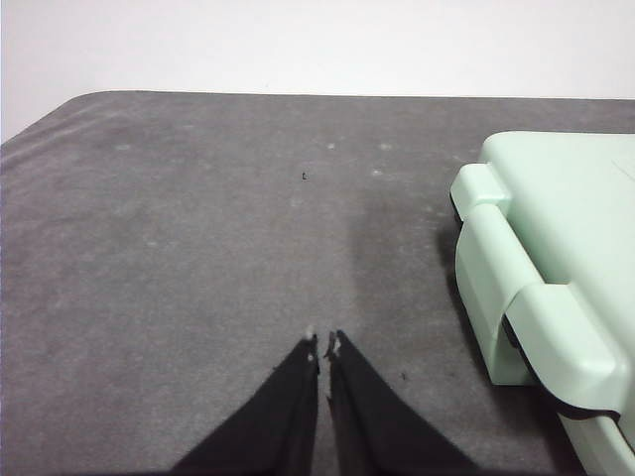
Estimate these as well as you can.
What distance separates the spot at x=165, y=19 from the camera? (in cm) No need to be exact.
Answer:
62 centimeters.
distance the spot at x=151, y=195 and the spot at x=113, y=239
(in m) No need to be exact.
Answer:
0.07 meters.
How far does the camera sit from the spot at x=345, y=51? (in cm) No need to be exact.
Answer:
65 centimeters.
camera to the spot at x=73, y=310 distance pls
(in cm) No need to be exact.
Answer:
29 centimeters.
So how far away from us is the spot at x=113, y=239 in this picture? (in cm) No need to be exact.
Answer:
36 centimeters.
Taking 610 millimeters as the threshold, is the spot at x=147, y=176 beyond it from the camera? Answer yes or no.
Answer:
No.
